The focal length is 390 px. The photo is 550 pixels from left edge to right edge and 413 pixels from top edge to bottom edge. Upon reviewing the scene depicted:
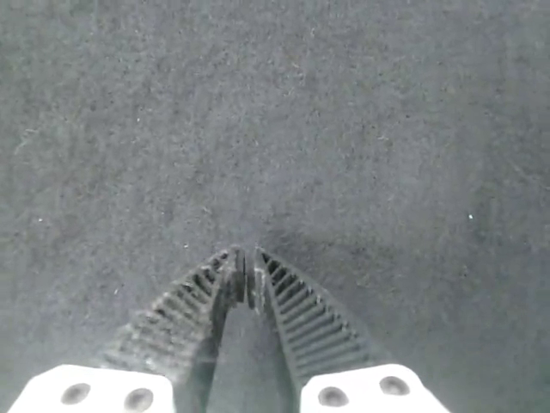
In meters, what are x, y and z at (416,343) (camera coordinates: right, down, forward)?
(0.049, 0.048, 0.131)

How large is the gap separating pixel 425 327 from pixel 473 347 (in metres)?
0.017

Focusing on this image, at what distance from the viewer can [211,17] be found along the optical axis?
0.479 feet

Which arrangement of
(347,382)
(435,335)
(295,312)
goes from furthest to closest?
(435,335) > (295,312) > (347,382)

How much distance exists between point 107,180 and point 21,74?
0.176 feet

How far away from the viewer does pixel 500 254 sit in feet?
0.435

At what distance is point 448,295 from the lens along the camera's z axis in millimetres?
132

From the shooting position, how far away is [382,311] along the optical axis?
5.23 inches

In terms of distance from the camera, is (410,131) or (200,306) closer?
(200,306)

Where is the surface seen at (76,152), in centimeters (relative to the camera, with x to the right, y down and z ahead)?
(-7.0, -1.7, 14.3)

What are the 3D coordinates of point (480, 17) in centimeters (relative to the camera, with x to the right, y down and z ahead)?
(7.7, -6.6, 14.2)

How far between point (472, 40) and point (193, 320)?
0.134 meters

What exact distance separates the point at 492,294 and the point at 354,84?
86 mm

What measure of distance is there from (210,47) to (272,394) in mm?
122

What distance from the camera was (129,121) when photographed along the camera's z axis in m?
0.143

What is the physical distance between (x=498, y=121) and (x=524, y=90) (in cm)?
1.5

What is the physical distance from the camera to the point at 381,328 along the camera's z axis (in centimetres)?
13.2

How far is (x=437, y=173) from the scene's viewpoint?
13.6 cm

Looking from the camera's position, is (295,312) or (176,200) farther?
(176,200)

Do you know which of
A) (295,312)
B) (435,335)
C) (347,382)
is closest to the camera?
(347,382)

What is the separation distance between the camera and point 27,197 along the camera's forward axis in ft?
0.465

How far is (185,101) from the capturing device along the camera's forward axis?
0.143m

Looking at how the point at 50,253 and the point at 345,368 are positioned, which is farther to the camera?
the point at 50,253
